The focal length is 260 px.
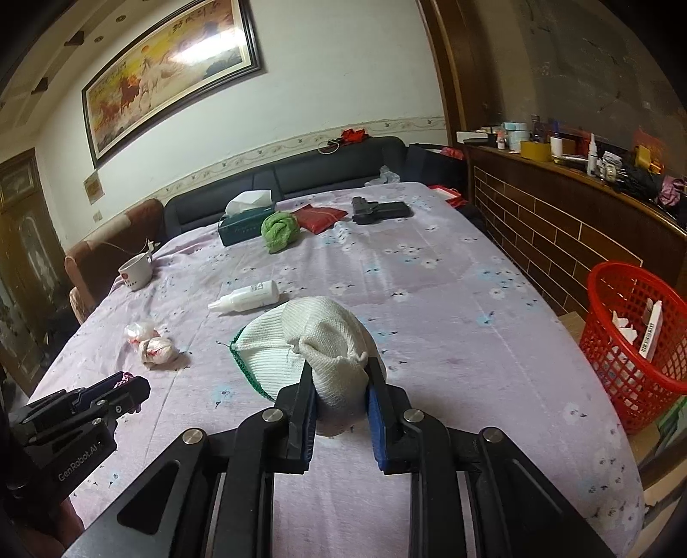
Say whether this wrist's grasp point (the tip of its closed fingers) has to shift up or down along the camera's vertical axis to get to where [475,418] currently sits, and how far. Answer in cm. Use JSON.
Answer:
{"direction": "down", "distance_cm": 5.3}

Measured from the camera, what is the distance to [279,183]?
1.506 meters

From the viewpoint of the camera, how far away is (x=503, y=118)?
0.928 m

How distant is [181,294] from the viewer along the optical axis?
0.428 m

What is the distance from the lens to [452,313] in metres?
0.254

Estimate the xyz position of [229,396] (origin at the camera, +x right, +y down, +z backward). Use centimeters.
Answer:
(-10.4, 9.5, -22.3)

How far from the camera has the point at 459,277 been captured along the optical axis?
302mm

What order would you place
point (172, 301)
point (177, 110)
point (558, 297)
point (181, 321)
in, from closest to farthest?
point (181, 321), point (172, 301), point (558, 297), point (177, 110)

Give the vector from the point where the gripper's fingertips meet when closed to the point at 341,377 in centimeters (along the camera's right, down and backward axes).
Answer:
(0.0, -0.6, 3.3)

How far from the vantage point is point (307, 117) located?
1.480 metres

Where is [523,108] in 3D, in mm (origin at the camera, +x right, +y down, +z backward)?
(805, -820, -711)

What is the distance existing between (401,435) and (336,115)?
1.878m

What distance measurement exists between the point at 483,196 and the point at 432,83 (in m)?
1.042

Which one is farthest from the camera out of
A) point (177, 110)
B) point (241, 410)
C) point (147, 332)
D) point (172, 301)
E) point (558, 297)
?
point (177, 110)

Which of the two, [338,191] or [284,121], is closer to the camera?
[338,191]

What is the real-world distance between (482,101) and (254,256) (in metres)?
1.355

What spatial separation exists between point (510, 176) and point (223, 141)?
1.829m

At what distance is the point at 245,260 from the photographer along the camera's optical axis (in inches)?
18.97

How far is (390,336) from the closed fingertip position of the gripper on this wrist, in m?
0.130

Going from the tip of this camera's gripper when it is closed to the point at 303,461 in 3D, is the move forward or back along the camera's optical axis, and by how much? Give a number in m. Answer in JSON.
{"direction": "back", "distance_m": 0.065}

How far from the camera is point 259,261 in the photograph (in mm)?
463

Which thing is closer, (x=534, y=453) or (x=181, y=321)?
(x=534, y=453)

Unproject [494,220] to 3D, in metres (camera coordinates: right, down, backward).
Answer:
(0.645, -0.313, -0.921)

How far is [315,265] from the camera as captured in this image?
1.319ft

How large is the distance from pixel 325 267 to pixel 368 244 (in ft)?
0.272

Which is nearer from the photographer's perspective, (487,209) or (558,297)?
(558,297)

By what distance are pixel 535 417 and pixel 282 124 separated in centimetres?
194.6
